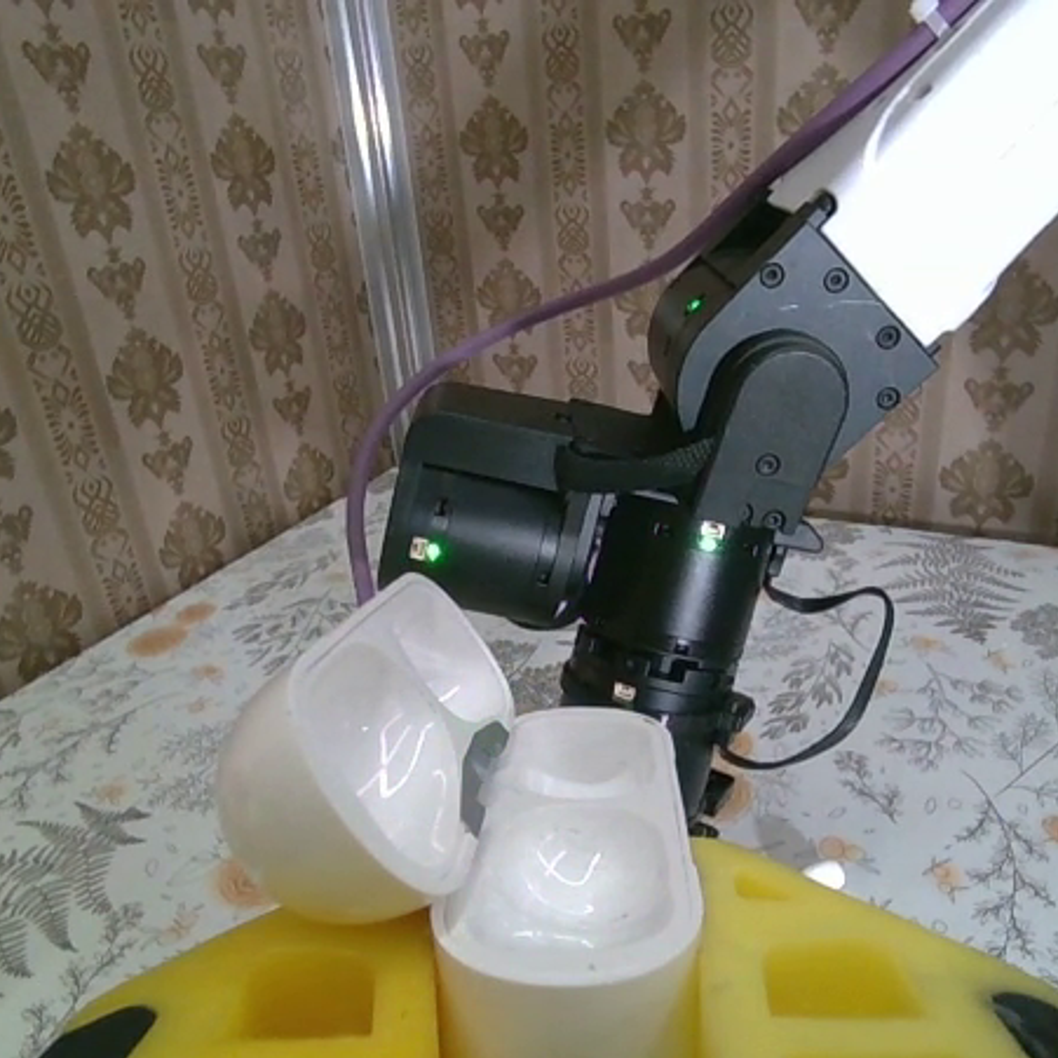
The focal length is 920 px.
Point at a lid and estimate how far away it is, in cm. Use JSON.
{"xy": [346, 791], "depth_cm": 6.3}
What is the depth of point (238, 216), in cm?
72.7
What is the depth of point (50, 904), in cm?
42.4
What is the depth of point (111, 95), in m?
0.617
